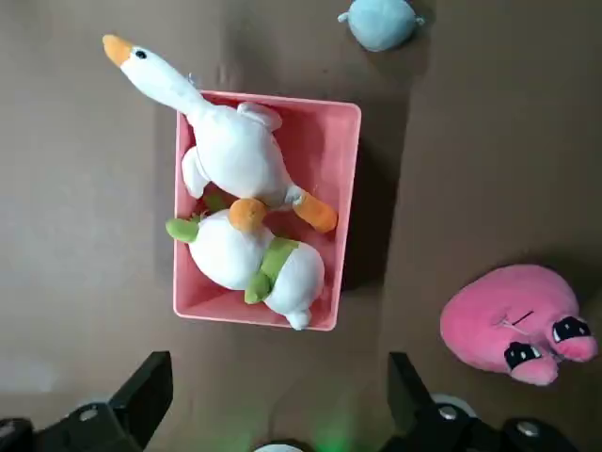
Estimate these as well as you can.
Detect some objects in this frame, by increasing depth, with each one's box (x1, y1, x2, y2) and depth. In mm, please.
- white goose plush toy: [103, 35, 338, 233], 464 mm
- light blue plush toy: [339, 0, 424, 52], 485 mm
- pink plush toy: [440, 265, 597, 385], 487 mm
- white green plush toy: [166, 210, 325, 330], 496 mm
- pink plastic bin: [173, 91, 361, 331], 574 mm

